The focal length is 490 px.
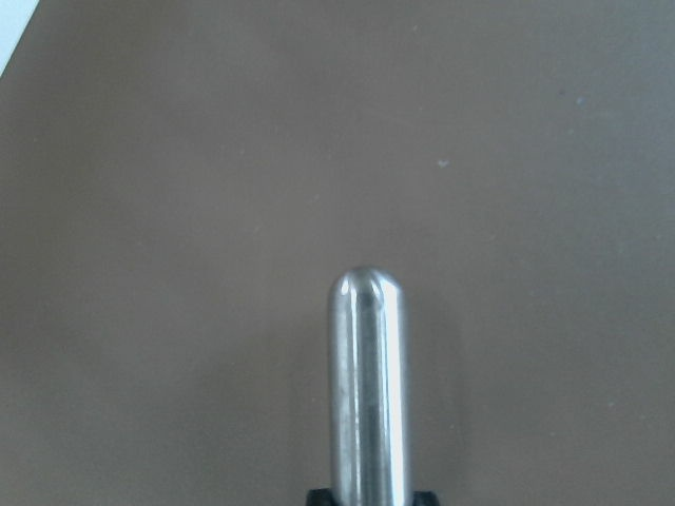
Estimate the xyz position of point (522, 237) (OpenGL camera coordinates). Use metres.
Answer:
(0.063, 0.006, -0.168)

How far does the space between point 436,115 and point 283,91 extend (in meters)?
0.055

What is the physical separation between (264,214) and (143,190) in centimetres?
4.4

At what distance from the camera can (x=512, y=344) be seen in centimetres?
16.6

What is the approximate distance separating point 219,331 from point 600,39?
16.8 cm

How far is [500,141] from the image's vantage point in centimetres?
17.1

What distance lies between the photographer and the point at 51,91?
180 millimetres

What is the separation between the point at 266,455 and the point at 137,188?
0.104 m

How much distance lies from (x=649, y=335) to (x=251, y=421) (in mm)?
138

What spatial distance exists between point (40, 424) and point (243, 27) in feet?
0.521

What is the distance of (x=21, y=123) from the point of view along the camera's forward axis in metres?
0.180

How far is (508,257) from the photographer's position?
0.168 m

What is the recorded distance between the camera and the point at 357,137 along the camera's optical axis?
0.174 m

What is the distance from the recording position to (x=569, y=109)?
0.559 feet

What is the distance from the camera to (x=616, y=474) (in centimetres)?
16.2

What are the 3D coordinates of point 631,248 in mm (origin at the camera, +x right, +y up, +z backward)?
(100, 3, -167)

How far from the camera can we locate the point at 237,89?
0.177 meters

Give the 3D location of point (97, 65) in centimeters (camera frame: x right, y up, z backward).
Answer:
(-8.8, 7.0, -18.0)
